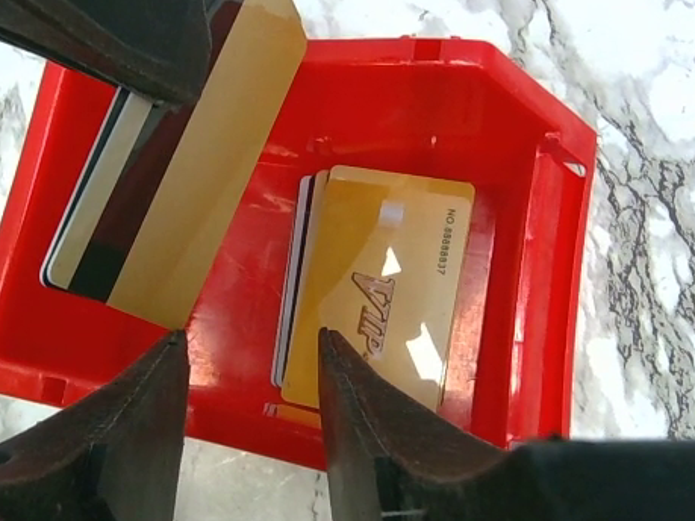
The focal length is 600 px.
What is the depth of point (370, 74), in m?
0.175
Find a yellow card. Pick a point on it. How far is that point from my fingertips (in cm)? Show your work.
Where the fingertips would meet: pixel (250, 345), depth ≈ 14.9 cm
Yellow card: pixel (382, 270), depth ≈ 21.7 cm
Forward = object depth − fingertip depth = 21.7 − 14.9 = 6.8 cm
Right of the fingertips ≈ 4.5 cm
Down from the fingertips ≈ -1.9 cm
Distance = √(forward² + right² + down²) = √(6.8² + 4.5² + (-1.9)²) = 8.4 cm
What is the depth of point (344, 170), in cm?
22.8
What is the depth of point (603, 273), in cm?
21.5
